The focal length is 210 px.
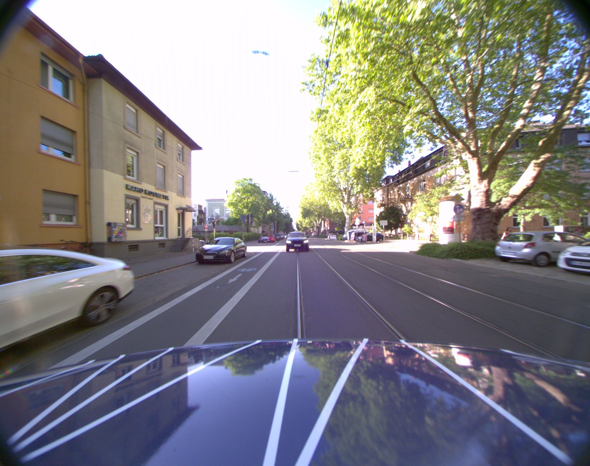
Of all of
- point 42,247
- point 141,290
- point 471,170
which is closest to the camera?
point 141,290

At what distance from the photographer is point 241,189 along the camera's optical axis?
43198 millimetres

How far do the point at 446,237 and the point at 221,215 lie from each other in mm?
45933

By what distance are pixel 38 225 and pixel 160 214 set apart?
740 cm

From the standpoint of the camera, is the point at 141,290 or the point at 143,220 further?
the point at 143,220

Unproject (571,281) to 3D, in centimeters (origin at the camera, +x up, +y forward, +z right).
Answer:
(-152, 684, 907)

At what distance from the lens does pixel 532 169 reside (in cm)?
1102

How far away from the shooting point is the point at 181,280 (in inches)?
309

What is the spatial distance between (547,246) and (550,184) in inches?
518

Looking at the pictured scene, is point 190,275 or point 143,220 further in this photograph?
point 143,220

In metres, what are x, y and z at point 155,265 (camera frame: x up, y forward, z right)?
(-1.48, 10.30, -6.98)

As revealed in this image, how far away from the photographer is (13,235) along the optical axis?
7.88 meters

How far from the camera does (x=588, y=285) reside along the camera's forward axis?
21.3ft

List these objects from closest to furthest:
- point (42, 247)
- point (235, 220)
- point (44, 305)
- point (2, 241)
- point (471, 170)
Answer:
1. point (44, 305)
2. point (2, 241)
3. point (42, 247)
4. point (471, 170)
5. point (235, 220)

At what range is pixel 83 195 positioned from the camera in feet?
34.3

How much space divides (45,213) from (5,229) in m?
1.60

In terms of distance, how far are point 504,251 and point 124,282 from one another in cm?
1452

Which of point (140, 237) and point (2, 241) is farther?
point (140, 237)

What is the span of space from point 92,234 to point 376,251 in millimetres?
18861

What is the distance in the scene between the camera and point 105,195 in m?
10.9

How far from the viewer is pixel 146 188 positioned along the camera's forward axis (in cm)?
1383

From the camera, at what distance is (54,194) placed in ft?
30.5

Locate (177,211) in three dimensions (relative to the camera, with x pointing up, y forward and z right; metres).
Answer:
(1.99, 17.30, -9.93)
